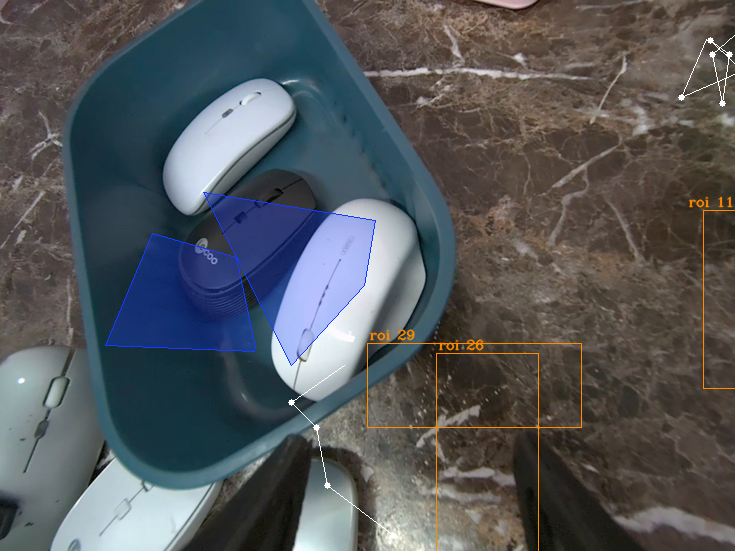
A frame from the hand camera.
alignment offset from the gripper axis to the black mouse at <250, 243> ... left 9.2 cm / up 2.4 cm
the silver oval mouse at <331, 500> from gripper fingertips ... 8.0 cm
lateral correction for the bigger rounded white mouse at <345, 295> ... left 3.2 cm
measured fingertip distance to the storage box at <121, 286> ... 17.0 cm
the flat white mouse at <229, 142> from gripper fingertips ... 21.4 cm
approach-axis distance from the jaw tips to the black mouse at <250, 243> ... 10.5 cm
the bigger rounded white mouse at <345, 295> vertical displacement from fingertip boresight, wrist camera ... up 1.0 cm
